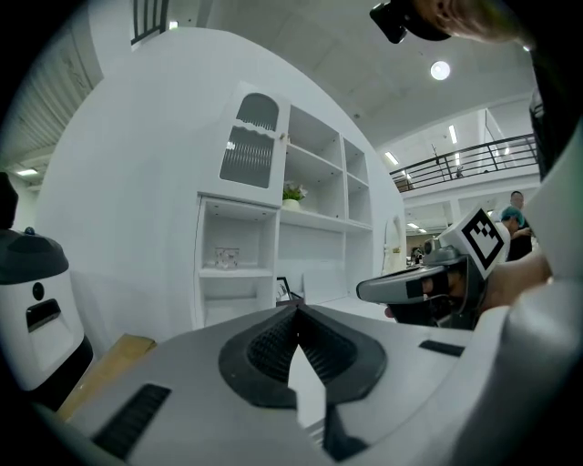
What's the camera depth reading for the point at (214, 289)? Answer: 0.584 m, roughly.
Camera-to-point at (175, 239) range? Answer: The point at (175, 239) sits about 0.508 m away.
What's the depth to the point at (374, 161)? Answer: Roughly 1.575 m from the viewpoint.
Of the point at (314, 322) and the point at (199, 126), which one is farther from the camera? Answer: The point at (199, 126) is the more distant one.
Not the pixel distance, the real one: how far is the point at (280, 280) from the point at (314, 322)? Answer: It comes to 0.702 m.
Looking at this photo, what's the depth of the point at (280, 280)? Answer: Close to 0.749 m.
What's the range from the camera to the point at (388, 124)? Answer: Roughly 3.456 m from the viewpoint.
